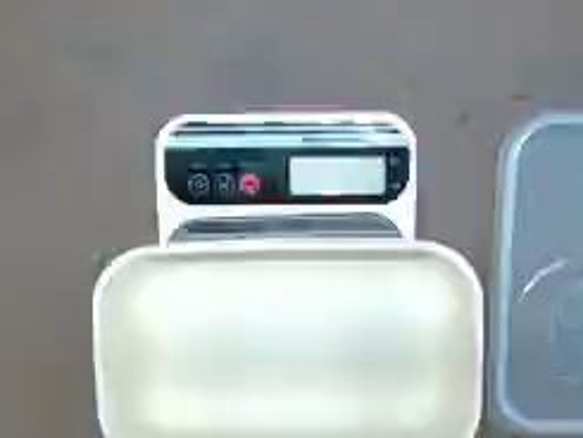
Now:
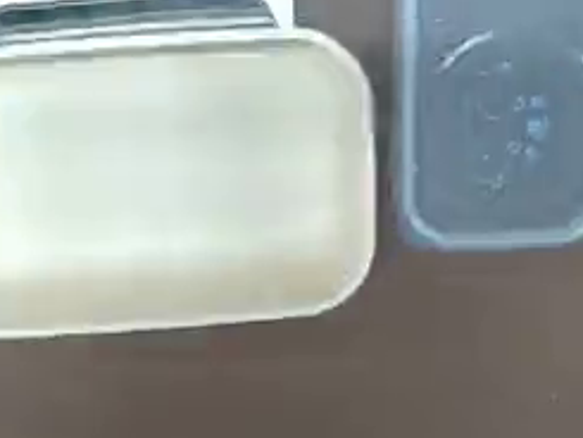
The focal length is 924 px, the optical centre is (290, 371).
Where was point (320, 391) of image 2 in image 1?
out of view
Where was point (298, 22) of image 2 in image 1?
[422, 239]
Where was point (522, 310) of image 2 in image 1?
out of view
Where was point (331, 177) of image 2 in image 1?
[444, 360]
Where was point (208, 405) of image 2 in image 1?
out of view
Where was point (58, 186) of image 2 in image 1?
[220, 357]
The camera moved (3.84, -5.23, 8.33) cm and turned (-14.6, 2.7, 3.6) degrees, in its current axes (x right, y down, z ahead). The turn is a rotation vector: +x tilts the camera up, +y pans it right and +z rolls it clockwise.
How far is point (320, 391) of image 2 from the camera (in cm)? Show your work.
In image 1: out of view, so can't triangulate
Depth: about 52.2 cm
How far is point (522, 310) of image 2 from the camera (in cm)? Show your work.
In image 1: out of view, so can't triangulate
Depth: about 50.4 cm
